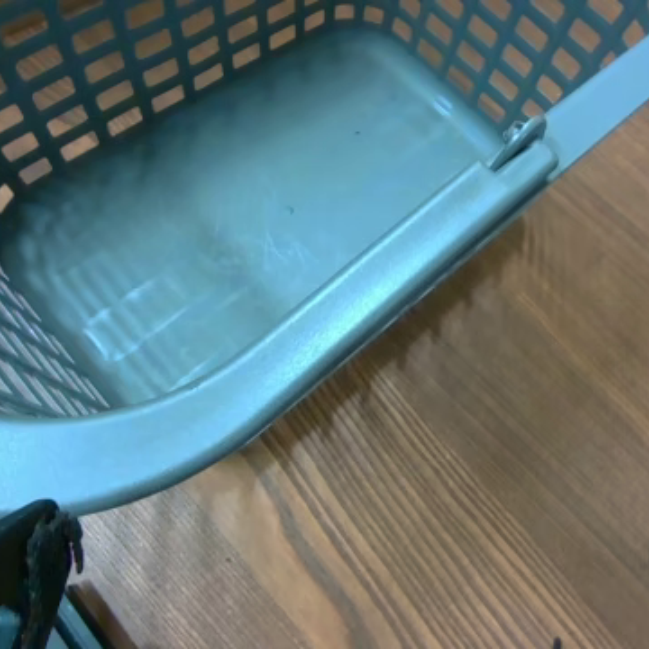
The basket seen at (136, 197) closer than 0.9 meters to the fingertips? yes
